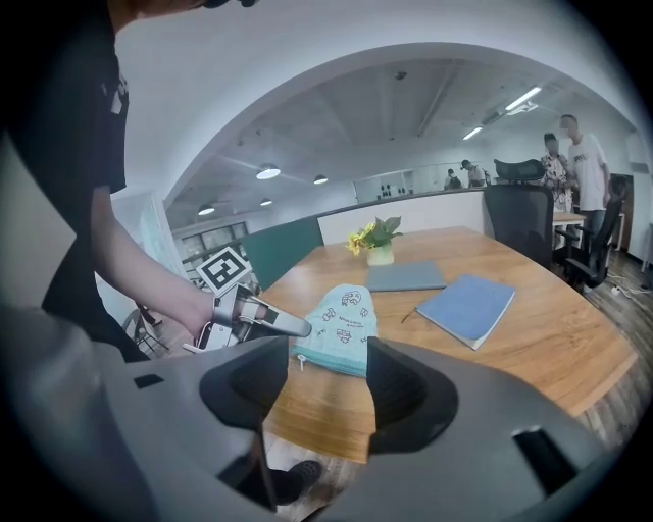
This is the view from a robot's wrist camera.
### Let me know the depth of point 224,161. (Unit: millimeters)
2748 millimeters

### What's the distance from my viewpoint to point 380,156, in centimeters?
441.6 centimeters

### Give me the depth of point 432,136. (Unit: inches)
144.1 inches

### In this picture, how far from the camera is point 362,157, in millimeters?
4498 millimeters

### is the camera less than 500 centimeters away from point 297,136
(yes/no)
Yes

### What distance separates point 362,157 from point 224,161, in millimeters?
4105 millimeters

